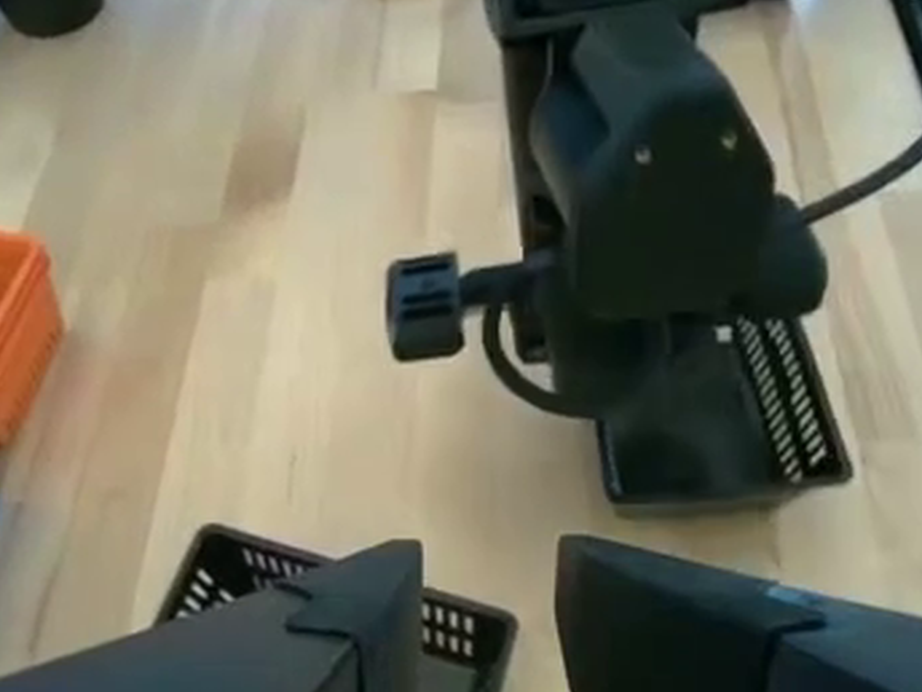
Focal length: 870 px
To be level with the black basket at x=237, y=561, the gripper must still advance 0.273 m.
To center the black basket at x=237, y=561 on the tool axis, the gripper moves 0.089 m to the left and 0.142 m down.
